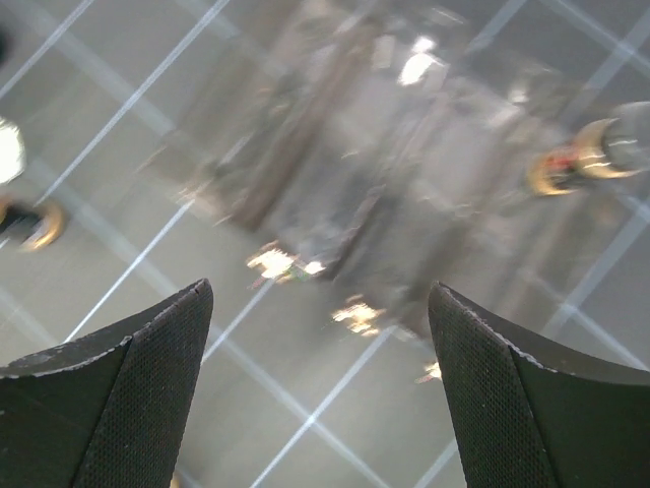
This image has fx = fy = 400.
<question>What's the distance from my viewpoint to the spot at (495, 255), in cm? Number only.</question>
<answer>34.4</answer>
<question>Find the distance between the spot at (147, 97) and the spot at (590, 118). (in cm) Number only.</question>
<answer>40.6</answer>
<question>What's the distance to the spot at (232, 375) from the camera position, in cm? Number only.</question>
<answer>34.5</answer>
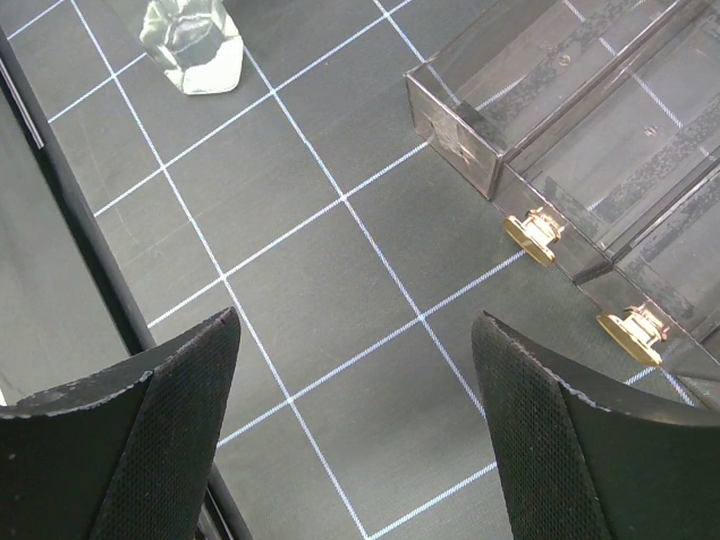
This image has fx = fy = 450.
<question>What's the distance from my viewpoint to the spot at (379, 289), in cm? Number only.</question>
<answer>31.3</answer>
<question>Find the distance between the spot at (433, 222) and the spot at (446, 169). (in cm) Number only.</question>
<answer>4.1</answer>
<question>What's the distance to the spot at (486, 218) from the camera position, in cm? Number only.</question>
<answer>30.8</answer>
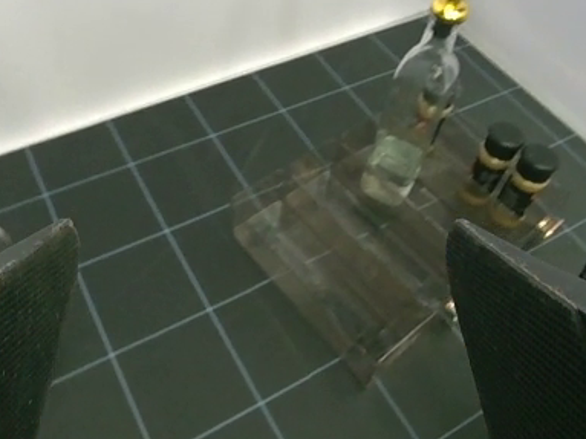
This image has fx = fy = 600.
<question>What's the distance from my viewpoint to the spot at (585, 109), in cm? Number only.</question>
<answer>84.2</answer>
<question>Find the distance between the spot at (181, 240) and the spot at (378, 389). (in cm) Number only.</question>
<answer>25.8</answer>
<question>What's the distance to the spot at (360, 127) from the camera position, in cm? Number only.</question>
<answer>77.0</answer>
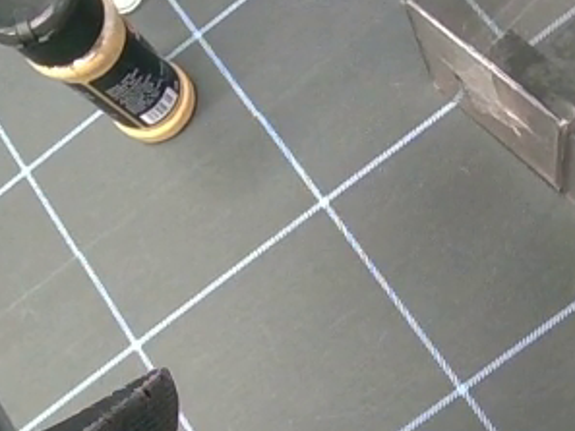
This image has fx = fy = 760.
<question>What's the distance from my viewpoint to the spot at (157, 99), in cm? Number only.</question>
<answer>35.3</answer>
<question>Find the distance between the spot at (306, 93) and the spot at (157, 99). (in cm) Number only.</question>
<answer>6.7</answer>
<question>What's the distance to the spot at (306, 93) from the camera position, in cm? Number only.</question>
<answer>36.3</answer>
